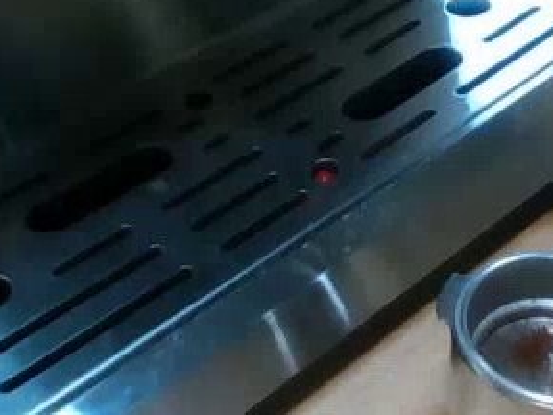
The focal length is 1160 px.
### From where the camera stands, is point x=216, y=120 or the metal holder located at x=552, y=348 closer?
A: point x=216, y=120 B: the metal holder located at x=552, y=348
B

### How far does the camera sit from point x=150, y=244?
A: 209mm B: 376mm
B

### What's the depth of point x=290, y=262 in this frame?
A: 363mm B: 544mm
A

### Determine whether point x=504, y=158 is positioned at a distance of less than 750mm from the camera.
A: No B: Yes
B

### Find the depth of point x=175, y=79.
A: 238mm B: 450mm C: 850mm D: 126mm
B

